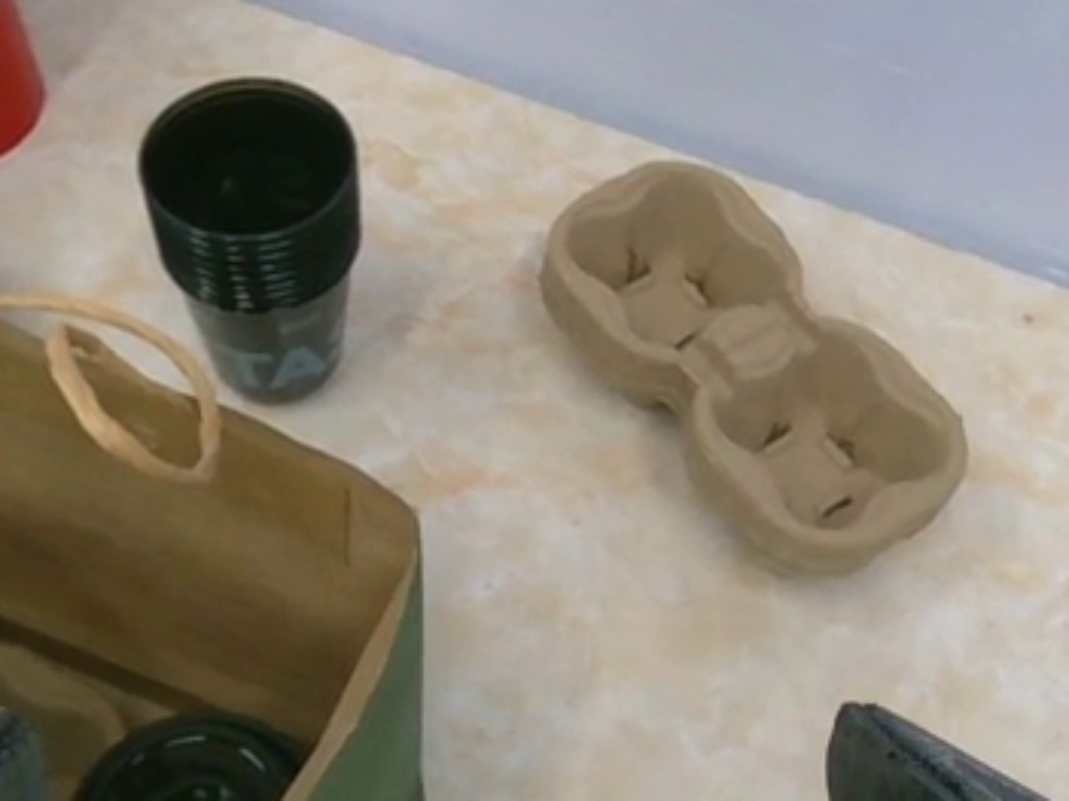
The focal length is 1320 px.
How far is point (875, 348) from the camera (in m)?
0.590
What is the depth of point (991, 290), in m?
0.701
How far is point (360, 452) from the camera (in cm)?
63.6
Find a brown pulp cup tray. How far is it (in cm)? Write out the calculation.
Location: (823, 434)
Opposite edges: (584, 196), (908, 535)
Size in the image = sqrt((908 - 584)^2 + (535 - 196)^2) = 469 px
True size: about 21.8 cm
Distance from the camera = focal length * true size / size in the image = 1320 * 21.8 / 469 = 61.4 cm
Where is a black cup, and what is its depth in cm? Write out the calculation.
Location: (248, 156)
Opposite edges: (156, 240), (357, 240)
Size in the image = 357 - 156 = 201 px
True size: about 8.1 cm
Distance from the camera = focal length * true size / size in the image = 1320 * 8.1 / 201 = 53.2 cm
